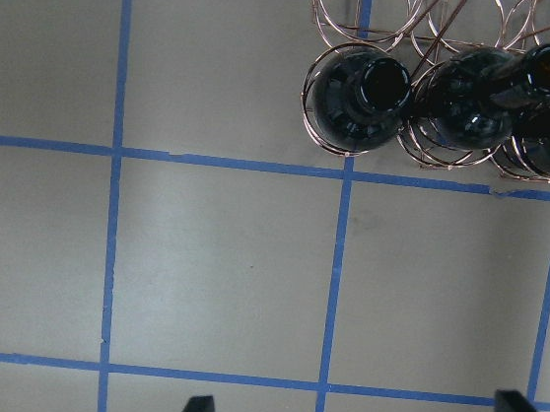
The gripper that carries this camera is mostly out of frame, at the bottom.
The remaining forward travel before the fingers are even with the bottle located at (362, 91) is 8.5 centimeters.
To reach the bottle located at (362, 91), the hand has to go right.
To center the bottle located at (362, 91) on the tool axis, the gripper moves 1.0 centimeters to the right and 12.1 centimeters up.
